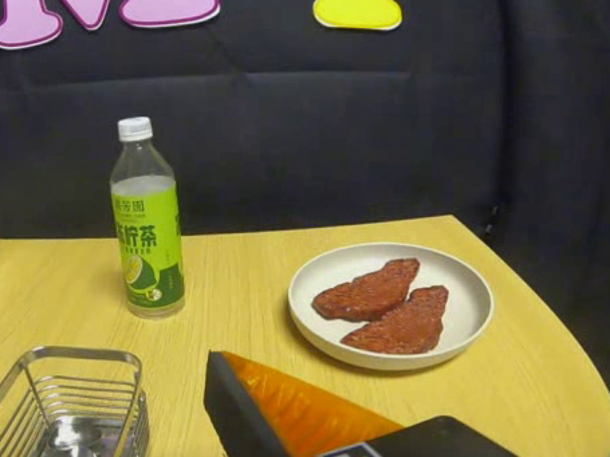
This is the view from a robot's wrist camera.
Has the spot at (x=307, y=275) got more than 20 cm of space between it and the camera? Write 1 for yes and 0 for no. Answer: 1
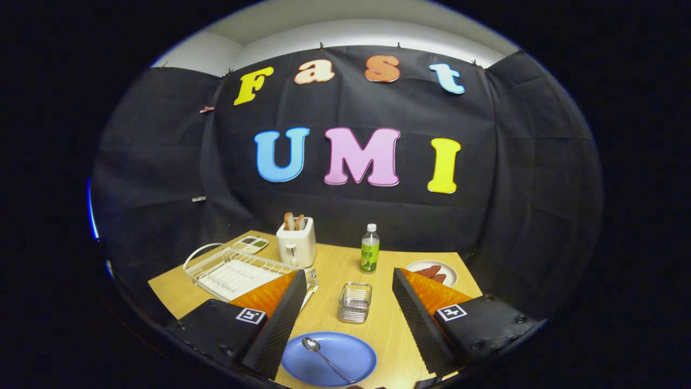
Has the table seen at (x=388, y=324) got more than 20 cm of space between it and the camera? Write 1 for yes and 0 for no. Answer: 1
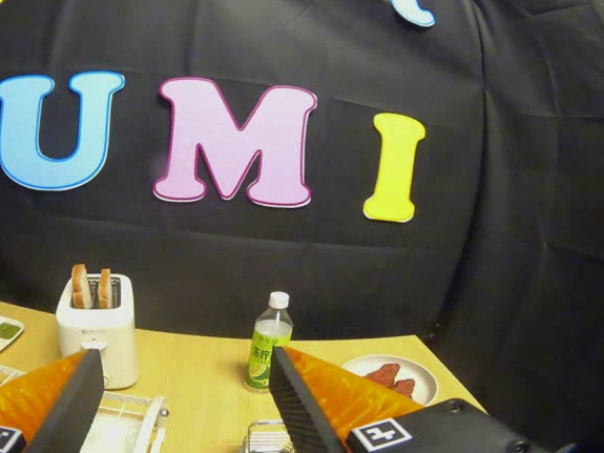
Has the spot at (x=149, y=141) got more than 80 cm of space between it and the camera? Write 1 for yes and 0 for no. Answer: 0
